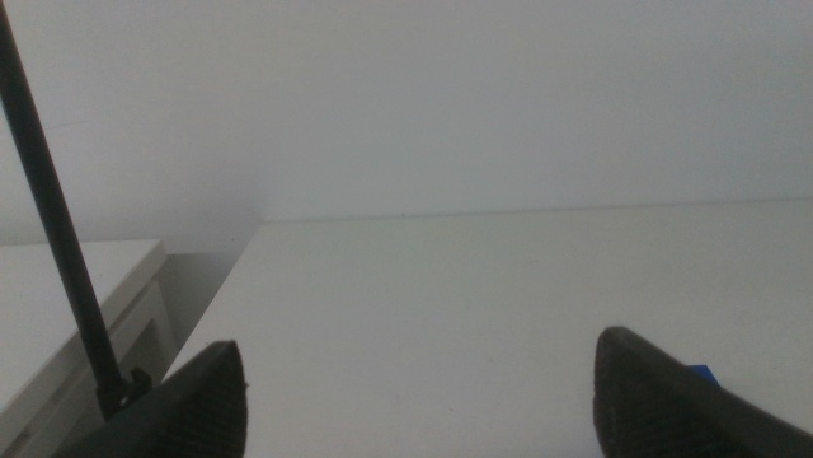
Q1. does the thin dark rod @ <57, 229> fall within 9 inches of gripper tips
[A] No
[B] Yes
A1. A

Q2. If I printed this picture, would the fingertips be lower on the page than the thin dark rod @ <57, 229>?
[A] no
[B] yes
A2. B

